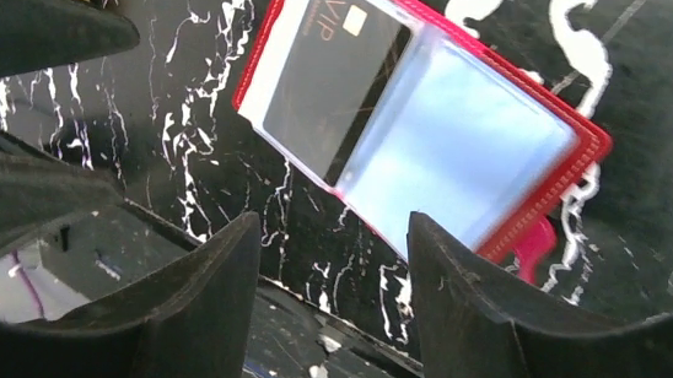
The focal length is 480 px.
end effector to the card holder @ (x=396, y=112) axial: 2.7 inches
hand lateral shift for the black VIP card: right: 0.3 inches
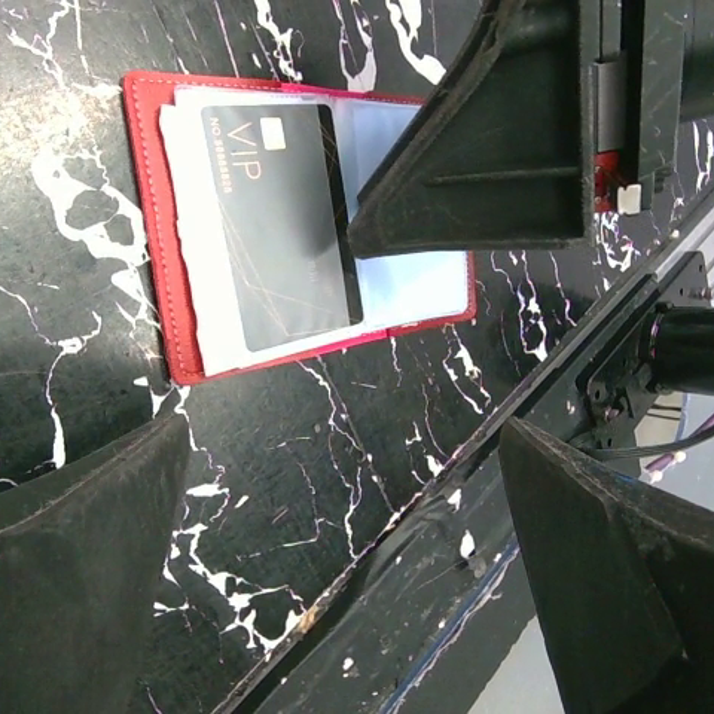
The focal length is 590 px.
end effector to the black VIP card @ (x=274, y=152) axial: 4.4 inches
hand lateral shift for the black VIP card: left: 1.0 inches
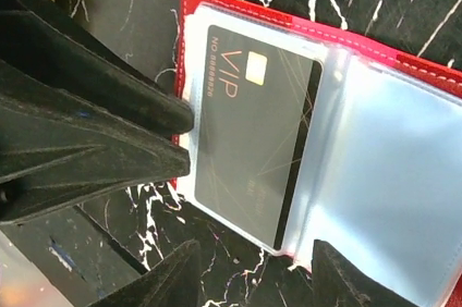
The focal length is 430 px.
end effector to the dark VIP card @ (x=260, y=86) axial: 2.4 inches
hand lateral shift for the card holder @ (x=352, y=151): right: 1.4 inches
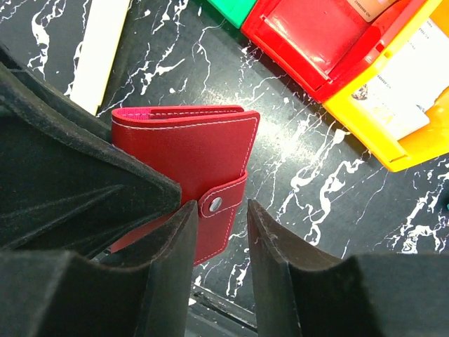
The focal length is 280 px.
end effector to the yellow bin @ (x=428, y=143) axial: 5.1 inches
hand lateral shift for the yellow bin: right: 8.6 inches
